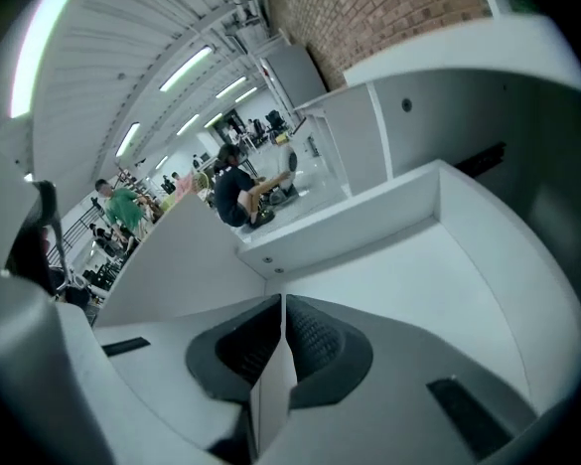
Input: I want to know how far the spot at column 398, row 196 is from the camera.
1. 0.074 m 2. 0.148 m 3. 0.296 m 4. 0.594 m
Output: 2. 0.148 m
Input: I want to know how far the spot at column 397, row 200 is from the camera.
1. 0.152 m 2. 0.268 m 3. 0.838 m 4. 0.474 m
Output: 1. 0.152 m
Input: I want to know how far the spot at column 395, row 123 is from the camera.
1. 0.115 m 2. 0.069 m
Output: 1. 0.115 m
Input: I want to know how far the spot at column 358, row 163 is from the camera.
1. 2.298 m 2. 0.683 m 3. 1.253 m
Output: 2. 0.683 m
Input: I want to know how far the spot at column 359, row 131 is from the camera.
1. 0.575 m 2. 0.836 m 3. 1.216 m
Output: 1. 0.575 m
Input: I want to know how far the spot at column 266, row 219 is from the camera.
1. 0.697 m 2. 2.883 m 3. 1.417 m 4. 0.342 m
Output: 3. 1.417 m
